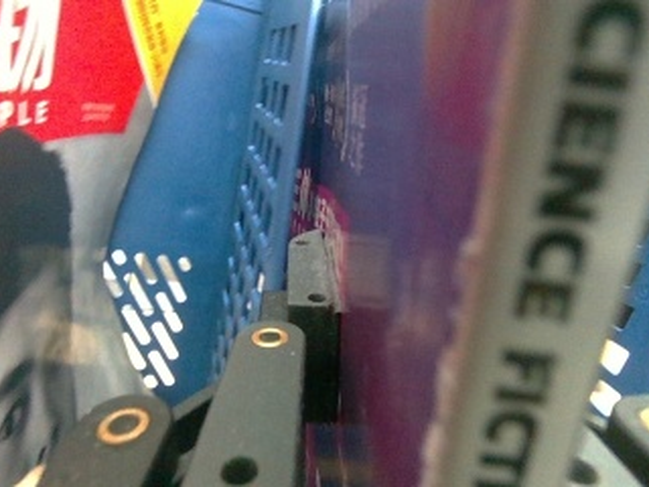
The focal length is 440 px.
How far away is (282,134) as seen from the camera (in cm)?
12.7

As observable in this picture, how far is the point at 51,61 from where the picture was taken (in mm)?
117

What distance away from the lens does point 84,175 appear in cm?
15.7

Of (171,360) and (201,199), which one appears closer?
(201,199)

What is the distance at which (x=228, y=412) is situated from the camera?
0.060 metres

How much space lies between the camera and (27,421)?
0.126 metres

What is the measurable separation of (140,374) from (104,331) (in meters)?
0.050

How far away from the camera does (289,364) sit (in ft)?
0.233

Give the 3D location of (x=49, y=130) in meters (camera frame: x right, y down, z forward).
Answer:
(-0.082, -0.033, 0.125)

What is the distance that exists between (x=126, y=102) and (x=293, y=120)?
9.0 cm

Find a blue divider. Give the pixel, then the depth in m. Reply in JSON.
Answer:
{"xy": [215, 183], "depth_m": 0.214}

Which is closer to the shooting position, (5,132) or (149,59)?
(5,132)

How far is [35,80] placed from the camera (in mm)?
111

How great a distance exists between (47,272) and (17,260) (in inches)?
0.92

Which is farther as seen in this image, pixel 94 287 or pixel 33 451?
pixel 94 287

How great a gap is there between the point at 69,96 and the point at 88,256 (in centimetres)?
7.5

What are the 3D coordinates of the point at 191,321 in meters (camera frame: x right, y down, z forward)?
(-0.074, 0.043, 0.240)

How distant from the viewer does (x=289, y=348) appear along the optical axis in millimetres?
75
